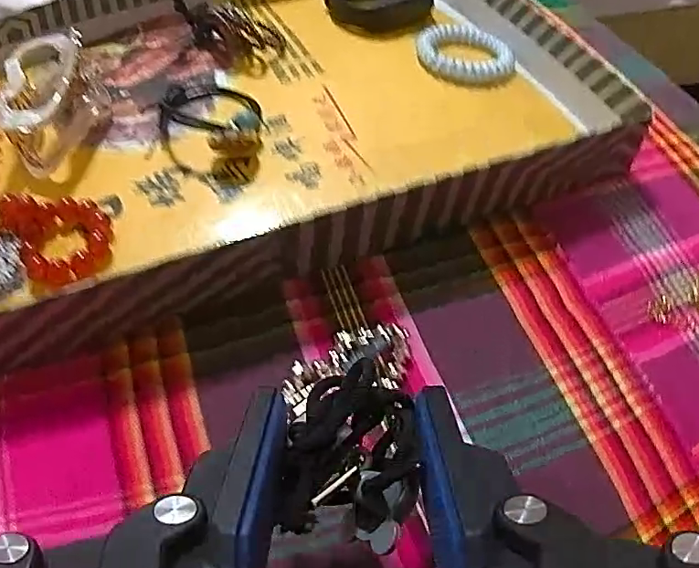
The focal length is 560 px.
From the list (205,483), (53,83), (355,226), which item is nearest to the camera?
(205,483)

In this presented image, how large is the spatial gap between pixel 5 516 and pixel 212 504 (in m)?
0.110

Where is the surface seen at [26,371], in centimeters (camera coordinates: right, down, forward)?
(-11.3, 3.2, 17.3)

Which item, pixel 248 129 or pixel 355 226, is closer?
pixel 355 226

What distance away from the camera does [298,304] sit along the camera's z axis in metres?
0.195

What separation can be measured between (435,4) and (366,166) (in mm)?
176

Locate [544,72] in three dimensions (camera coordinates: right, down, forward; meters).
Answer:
(0.106, -0.114, 0.278)

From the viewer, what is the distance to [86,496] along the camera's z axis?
0.150m

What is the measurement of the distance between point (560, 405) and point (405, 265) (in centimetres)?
7.6

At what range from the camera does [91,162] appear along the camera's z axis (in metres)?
0.229

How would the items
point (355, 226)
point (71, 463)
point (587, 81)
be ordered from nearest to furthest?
1. point (71, 463)
2. point (355, 226)
3. point (587, 81)

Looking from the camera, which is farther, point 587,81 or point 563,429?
point 587,81

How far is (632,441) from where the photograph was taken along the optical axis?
16.5cm

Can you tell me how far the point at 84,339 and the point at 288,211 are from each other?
0.091 meters

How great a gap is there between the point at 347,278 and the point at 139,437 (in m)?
0.091

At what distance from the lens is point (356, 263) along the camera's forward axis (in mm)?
206

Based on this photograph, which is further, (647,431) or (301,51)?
(301,51)

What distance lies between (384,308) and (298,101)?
11.9cm

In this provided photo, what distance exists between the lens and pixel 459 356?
0.184 metres

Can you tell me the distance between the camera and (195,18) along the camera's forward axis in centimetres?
28.2

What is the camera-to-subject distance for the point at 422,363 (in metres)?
0.182

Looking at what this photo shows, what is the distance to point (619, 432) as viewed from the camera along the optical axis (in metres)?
0.167

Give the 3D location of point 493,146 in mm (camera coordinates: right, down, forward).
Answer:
(66, -62, 246)
